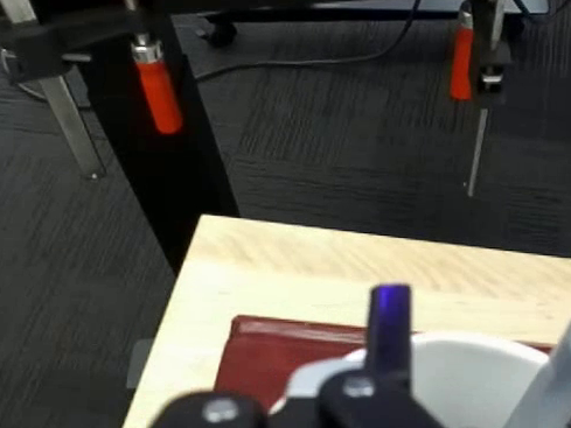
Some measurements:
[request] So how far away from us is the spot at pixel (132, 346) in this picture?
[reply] 134.5 centimetres
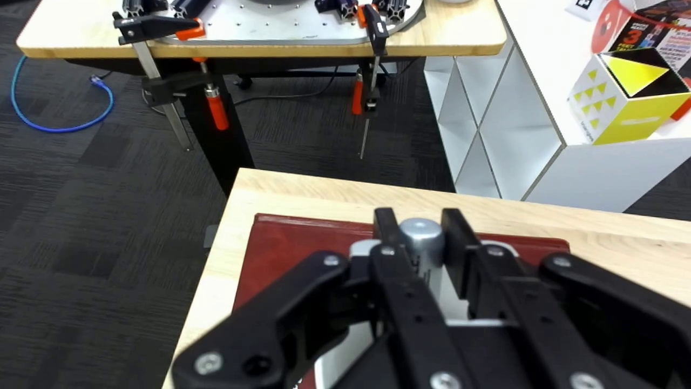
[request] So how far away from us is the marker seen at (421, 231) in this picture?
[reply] 15.7 centimetres
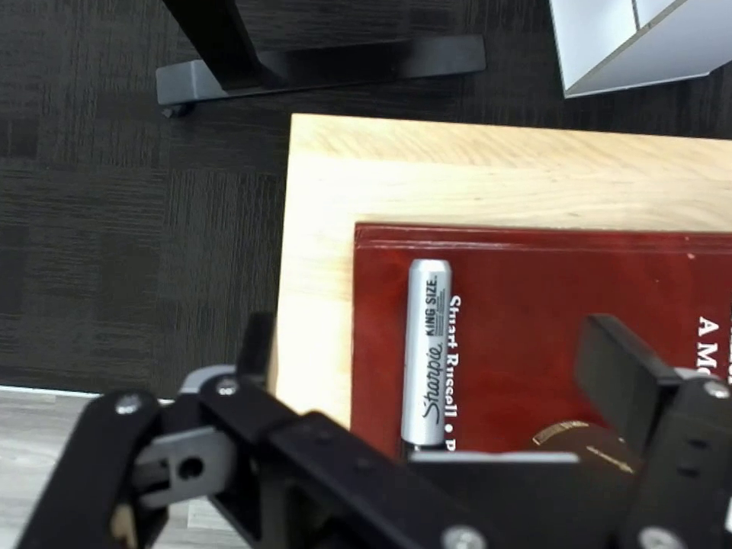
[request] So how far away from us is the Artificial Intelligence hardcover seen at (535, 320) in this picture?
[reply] 29.5 centimetres
